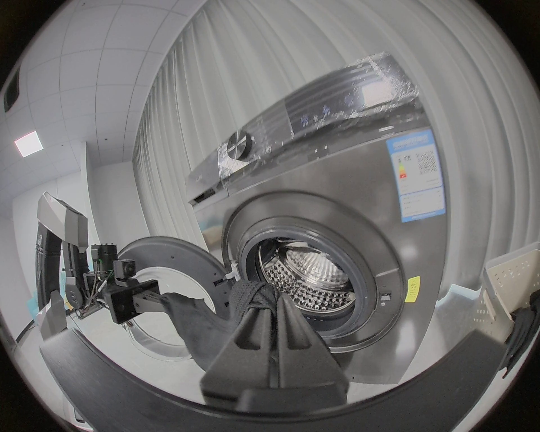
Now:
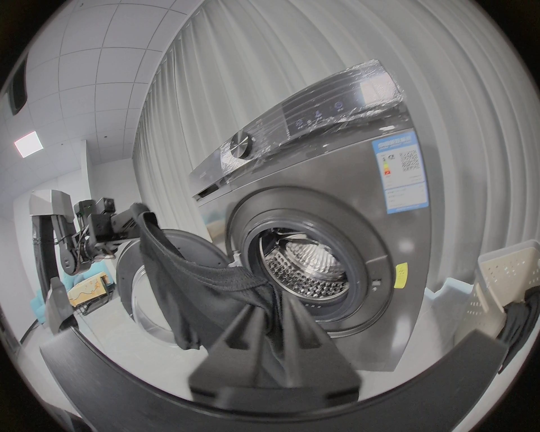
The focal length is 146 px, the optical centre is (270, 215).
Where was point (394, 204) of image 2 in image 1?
[409, 211]
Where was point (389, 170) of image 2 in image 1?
[405, 173]
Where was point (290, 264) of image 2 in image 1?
[291, 273]
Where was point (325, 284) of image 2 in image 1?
[327, 294]
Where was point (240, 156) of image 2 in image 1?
[238, 157]
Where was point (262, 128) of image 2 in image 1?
[263, 126]
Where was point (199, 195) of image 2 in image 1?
[195, 200]
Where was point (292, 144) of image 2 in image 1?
[296, 144]
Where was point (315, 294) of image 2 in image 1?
[317, 305]
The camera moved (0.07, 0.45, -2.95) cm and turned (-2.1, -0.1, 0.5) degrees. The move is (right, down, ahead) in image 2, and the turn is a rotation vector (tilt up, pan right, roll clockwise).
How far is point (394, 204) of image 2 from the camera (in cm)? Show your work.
Same point in image 1: (409, 211)
Lens distortion: too large to triangulate
Depth by eye ≈ 17.8 cm
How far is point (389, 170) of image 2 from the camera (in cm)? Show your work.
Same point in image 1: (405, 173)
Lens distortion: too large to triangulate
Depth by eye ≈ 16.9 cm
